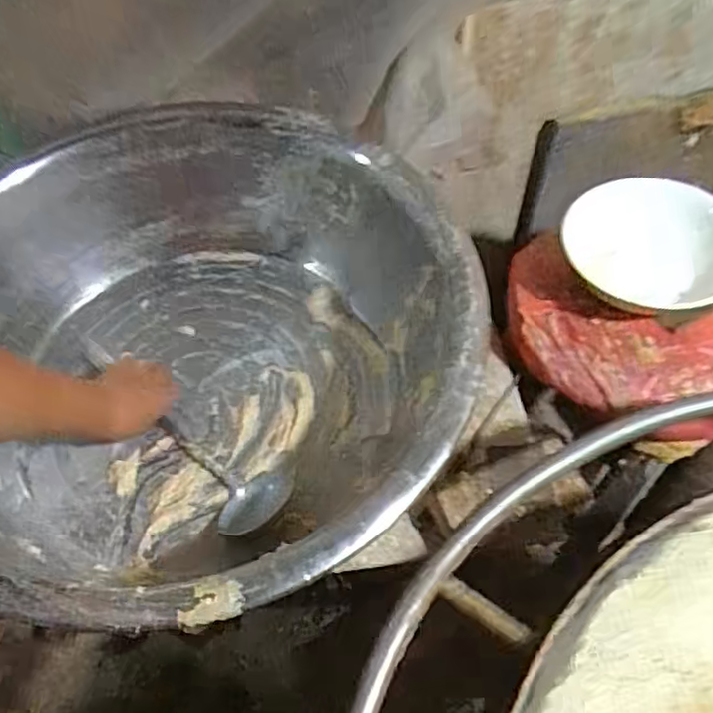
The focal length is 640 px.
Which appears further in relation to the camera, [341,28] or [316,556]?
[341,28]

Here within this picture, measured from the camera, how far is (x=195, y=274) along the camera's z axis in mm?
874

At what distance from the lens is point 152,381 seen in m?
0.69

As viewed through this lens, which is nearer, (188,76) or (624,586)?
(624,586)

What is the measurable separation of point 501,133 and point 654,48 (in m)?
0.22

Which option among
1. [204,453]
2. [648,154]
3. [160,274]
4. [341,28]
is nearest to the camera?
[204,453]

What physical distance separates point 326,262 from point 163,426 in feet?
0.99

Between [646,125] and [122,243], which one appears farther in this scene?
[646,125]

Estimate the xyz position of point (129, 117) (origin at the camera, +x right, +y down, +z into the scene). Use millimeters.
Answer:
(-287, -299, 802)

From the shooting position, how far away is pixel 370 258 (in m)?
0.81

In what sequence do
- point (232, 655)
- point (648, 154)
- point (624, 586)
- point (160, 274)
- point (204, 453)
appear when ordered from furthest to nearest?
point (232, 655)
point (648, 154)
point (160, 274)
point (204, 453)
point (624, 586)

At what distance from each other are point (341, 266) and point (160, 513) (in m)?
0.39

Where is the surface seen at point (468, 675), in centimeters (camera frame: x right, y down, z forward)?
(17.8, 51.5, 101.2)

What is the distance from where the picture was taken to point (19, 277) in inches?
30.04

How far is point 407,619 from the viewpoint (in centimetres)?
45.2

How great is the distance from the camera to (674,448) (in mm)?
753

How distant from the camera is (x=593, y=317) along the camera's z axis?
0.75 m

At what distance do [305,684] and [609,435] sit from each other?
36.06 inches

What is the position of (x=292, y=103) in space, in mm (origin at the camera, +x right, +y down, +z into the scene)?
(-80, -306, 795)

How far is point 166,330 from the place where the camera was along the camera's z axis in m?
0.82

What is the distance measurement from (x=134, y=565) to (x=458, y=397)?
0.38m

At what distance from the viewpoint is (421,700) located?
3.334 feet

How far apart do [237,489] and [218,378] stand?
155 mm
